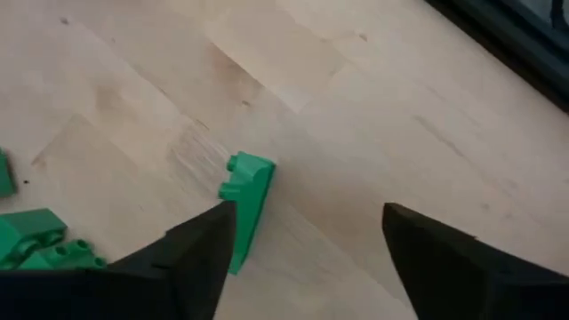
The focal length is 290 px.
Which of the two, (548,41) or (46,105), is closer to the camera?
(548,41)

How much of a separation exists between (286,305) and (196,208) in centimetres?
8.2

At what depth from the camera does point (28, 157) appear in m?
0.189

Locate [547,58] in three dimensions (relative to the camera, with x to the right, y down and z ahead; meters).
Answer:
(0.151, -0.060, 0.165)

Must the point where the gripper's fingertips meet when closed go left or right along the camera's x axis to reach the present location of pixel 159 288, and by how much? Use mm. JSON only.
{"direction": "left", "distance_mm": 33}

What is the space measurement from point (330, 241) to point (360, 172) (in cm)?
4.6

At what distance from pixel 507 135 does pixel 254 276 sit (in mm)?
178

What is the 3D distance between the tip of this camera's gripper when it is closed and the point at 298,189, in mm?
70

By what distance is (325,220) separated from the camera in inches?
6.99

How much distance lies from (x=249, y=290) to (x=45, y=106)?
182mm

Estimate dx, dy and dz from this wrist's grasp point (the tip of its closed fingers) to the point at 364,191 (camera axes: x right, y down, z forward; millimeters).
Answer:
(37, 0, 68)

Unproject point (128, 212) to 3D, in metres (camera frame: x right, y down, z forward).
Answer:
(-0.101, 0.032, 0.184)

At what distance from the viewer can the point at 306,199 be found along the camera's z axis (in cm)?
17.9

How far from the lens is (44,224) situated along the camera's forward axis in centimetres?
17.4

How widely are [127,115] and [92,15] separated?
7.4cm

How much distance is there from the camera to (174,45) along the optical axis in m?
0.189

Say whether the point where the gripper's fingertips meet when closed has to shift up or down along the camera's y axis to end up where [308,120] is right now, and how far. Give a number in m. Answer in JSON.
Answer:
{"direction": "up", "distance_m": 0.044}

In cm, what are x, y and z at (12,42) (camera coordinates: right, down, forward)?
(-18.7, -8.2, 19.5)

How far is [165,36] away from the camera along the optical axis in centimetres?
18.9

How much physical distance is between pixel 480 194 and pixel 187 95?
193 mm

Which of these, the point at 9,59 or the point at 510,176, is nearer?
the point at 510,176

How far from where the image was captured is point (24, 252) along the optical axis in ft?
0.521

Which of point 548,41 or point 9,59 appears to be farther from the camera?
point 9,59

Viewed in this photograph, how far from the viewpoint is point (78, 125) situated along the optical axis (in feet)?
0.620

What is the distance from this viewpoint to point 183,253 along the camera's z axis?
2.49 inches
